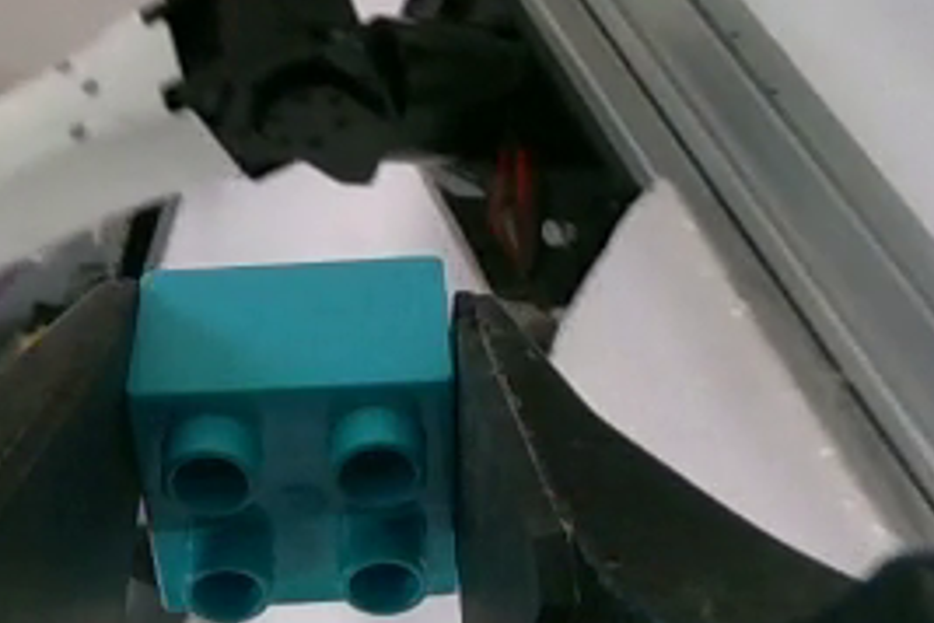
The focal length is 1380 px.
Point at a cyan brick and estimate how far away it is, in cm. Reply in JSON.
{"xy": [292, 484], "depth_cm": 13.4}
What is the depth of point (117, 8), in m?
0.883
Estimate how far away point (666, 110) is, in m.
0.525
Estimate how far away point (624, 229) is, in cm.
51.7
